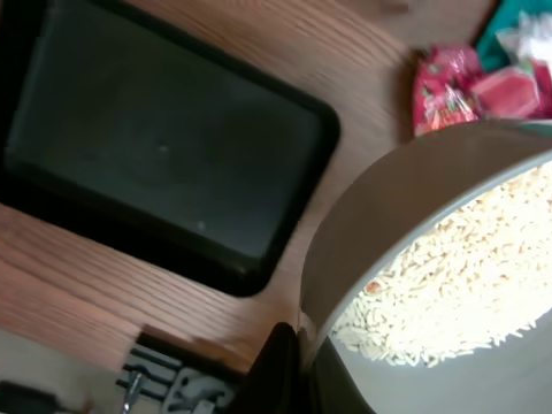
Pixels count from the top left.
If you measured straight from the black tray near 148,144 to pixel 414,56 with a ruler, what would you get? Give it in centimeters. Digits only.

24.9

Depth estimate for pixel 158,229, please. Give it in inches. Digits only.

14.2

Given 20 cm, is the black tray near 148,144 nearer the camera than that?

no

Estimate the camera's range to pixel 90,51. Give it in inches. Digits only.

12.7

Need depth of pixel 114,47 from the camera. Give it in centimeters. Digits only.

32.1

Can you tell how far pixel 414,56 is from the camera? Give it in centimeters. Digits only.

32.4

